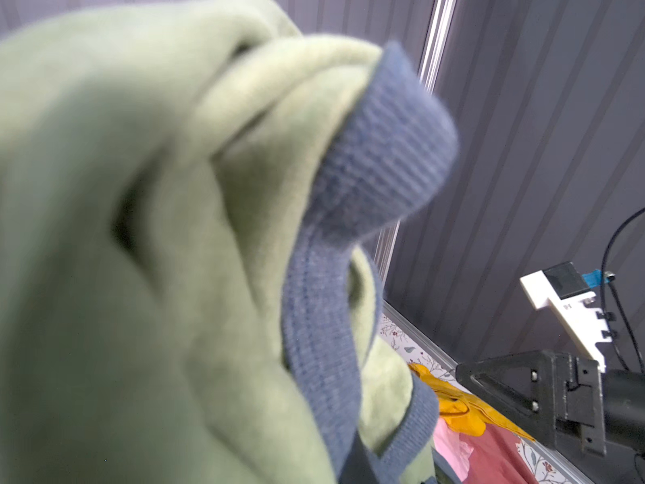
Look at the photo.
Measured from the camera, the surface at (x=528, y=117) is 0.515 metres away.
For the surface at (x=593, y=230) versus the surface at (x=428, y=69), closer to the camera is the surface at (x=593, y=230).
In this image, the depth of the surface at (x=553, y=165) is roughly 0.500 metres.
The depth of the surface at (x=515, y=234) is 0.570 metres.
